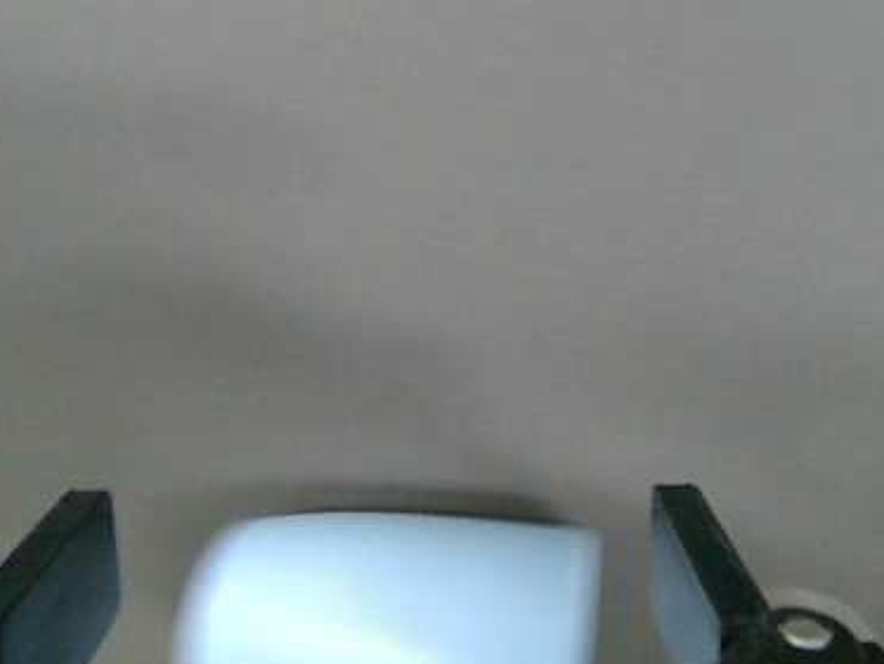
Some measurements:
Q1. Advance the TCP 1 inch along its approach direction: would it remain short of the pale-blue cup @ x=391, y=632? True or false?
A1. True

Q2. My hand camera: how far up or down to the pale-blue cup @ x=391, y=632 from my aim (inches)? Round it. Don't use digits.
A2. Two inches down

